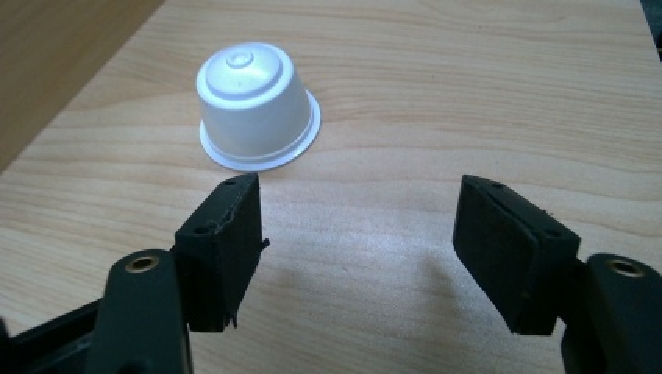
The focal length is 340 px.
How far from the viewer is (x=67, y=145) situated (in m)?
0.151

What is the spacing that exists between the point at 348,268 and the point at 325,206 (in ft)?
0.084

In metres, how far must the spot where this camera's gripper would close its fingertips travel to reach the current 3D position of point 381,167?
0.030

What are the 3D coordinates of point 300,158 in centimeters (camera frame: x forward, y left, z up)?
(14.1, 1.2, 1.2)

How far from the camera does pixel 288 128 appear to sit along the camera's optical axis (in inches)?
5.25

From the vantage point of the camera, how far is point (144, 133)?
0.501 feet

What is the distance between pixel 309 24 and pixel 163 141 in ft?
0.335

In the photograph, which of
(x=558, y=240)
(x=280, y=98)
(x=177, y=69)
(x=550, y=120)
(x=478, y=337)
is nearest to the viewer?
(x=558, y=240)

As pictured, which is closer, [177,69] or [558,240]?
[558,240]

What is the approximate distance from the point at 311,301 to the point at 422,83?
0.365ft

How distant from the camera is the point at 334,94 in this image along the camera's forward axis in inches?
6.25

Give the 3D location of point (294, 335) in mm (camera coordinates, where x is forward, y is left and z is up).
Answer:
(105, 11, -47)

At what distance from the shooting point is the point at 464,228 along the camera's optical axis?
8.7 cm

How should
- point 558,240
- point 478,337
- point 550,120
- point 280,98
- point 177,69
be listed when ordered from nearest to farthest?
point 558,240 → point 478,337 → point 280,98 → point 550,120 → point 177,69

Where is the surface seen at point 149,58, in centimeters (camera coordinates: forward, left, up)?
(18.0, 9.7, 6.9)

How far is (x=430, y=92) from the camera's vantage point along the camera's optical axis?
0.156 m

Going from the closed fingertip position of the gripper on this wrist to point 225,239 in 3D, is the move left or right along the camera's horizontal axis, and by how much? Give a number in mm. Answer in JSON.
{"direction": "left", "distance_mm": 30}

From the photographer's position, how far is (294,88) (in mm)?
129

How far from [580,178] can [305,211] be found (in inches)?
4.16

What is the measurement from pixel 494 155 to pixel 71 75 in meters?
0.198

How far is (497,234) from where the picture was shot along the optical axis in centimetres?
7.4

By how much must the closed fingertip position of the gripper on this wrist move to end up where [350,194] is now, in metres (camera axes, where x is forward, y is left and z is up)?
(0.018, 0.001, 0.004)

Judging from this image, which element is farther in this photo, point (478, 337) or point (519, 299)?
point (478, 337)

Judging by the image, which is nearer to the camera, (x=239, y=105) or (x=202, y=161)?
(x=239, y=105)

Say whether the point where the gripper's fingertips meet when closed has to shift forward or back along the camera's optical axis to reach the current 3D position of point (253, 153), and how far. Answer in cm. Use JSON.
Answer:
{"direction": "forward", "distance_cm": 2.3}

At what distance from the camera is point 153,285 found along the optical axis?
0.183 ft

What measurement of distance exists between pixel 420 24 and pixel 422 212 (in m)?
0.115
